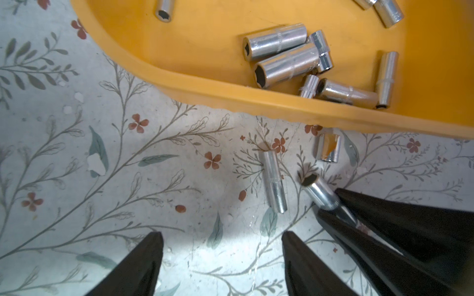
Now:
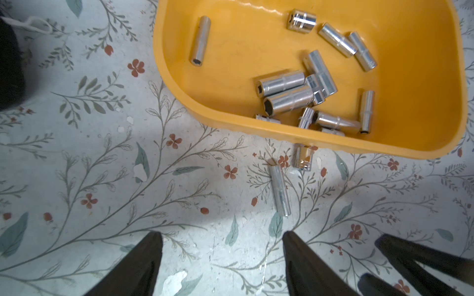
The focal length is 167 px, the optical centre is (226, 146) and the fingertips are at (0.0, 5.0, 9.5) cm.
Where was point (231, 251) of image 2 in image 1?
[215, 255]
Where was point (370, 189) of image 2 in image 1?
[384, 176]
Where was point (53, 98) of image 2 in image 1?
out of view
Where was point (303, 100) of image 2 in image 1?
[306, 63]
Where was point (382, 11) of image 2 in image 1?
out of view
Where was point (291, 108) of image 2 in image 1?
[290, 75]
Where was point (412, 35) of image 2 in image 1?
out of view
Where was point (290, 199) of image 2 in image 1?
[286, 191]
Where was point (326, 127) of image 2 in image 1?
[335, 101]
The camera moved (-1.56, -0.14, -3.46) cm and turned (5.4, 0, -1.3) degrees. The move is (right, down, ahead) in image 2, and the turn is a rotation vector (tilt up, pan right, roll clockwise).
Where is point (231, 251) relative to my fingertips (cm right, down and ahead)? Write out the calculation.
Match in image 1: (215, 255)
Lens distortion: small
Corrected for the turn = (215, 255) rotated by (-5.4, 0, 1.3) degrees = (211, 279)
Disparity in y = 279 - 251 = 28 px
Pixels from centre = 279 - 146 = 133 px
Depth = (focal length · move down - pixels from centre · move ahead) / disparity = (167 · (-0.14) - 133 · (-3.46)) / 28 = (-23.38 - (-460.18)) / 28 = 436.8 / 28 = 15.6 cm
Right of the camera ≈ 0.5 cm
Down from the camera ≈ 9.3 cm
From the fingertips = (right, down, depth) - fingertips = (0.5, 9.3, 15.6) - (0.0, 5.0, 9.5) = (0.5, 4.3, 6.1) cm
If I closed now, would that point be between the fingertips? no
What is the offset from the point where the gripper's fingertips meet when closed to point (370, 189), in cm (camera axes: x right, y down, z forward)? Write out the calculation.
Match in image 1: (384, 176)
Lens distortion: small
Corrected for the turn = (384, 176) rotated by (-5.4, 0, 1.3) degrees = (387, 196)
Disparity in x = 387 - 370 = 17 px
Pixels from centre = 387 - 226 = 161 px
Depth = (focal length · move right - pixels from centre · move ahead) / disparity = (167 · (-1.56) - 161 · (-3.46)) / 17 = (-260.52 - (-557.06)) / 17 = 296.54 / 17 = 17.4 cm
Right of the camera ≈ 15.1 cm
Down from the camera ≈ 4.3 cm
From the fingertips = (right, down, depth) - fingertips = (15.1, 4.3, 17.4) - (0.0, 5.0, 9.5) = (15.1, -0.7, 7.9) cm
If I closed now, would that point be between the fingertips? no
